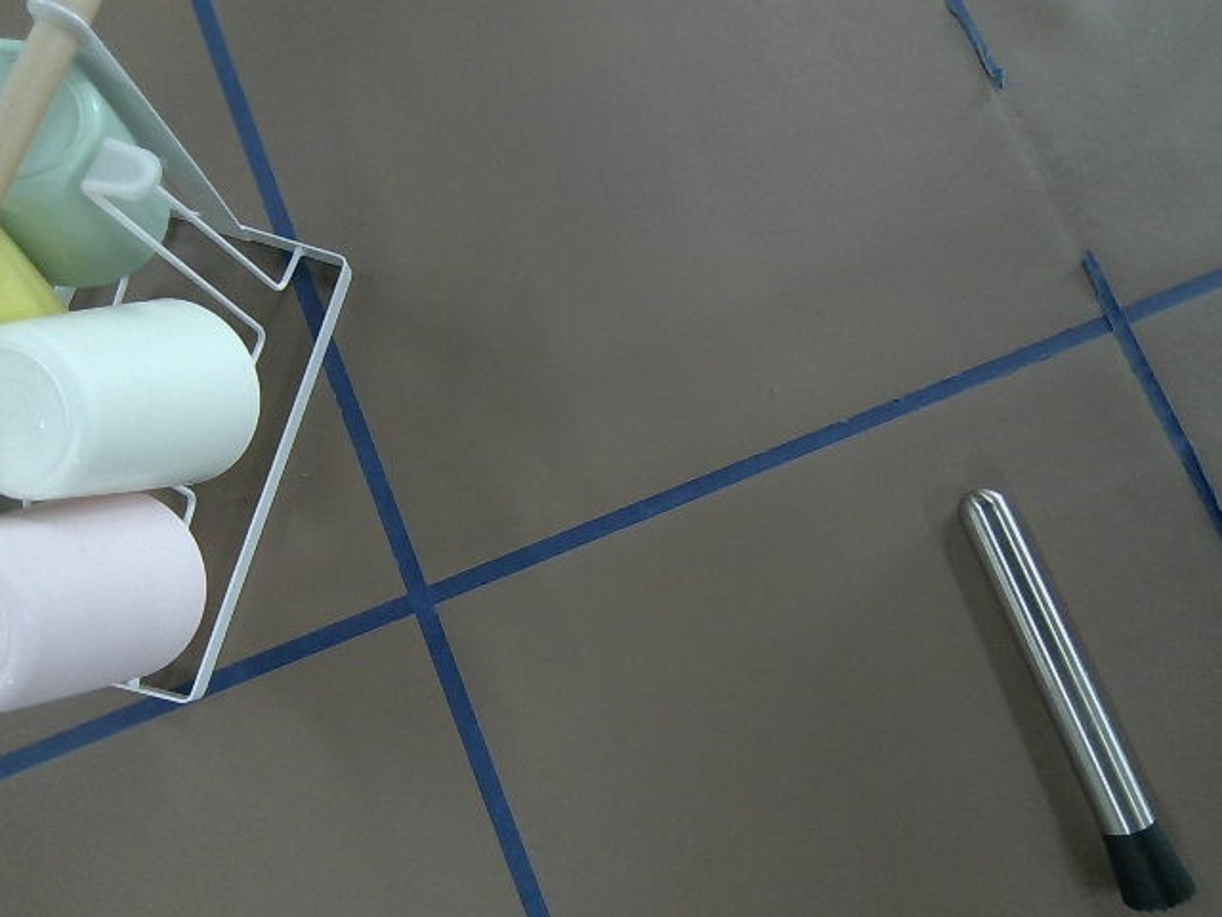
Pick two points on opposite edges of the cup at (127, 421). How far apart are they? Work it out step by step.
True size ≈ 6.6 cm
Endpoints: (116, 306), (135, 490)
Size in the image = √((135 − 116)² + (490 − 306)²) = 185 px
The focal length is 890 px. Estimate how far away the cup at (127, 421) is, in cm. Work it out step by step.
Depth = focal length × true size / size in the image = 890 × 6.6 / 185 = 31.8 cm
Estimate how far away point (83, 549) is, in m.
0.297
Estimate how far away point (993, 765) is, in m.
0.438
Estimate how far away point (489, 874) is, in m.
0.414
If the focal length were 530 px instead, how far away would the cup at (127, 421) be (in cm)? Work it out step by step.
Depth = focal length × true size / size in the image = 530 × 6.6 / 185 = 18.9 cm
